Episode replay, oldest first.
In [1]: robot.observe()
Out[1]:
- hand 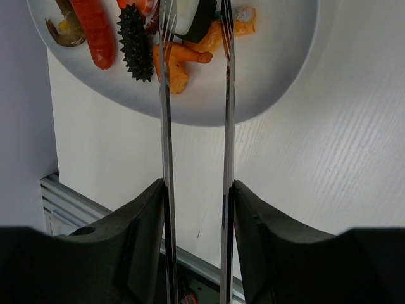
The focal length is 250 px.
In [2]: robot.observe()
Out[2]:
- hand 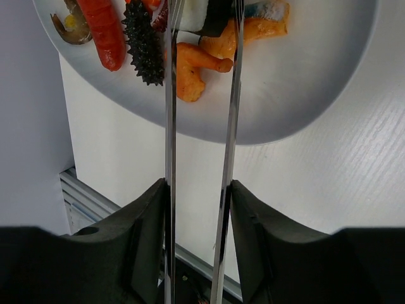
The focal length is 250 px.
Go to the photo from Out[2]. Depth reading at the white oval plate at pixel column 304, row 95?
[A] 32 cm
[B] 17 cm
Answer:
B
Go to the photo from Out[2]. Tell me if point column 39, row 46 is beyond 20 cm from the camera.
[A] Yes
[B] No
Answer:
A
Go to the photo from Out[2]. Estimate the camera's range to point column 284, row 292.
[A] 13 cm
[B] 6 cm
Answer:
B
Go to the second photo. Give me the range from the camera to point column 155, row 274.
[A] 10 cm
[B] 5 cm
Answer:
A
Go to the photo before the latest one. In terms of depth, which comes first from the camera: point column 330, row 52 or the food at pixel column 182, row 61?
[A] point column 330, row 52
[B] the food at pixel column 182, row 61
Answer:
A
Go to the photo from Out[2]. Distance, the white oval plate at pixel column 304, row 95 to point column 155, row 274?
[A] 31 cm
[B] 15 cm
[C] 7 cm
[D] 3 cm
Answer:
B
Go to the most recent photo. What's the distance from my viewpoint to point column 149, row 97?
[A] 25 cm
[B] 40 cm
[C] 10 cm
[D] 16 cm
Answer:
A
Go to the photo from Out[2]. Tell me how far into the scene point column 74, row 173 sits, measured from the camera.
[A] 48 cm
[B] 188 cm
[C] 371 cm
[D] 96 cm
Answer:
A
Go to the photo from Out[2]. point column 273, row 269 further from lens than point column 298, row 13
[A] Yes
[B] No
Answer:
B
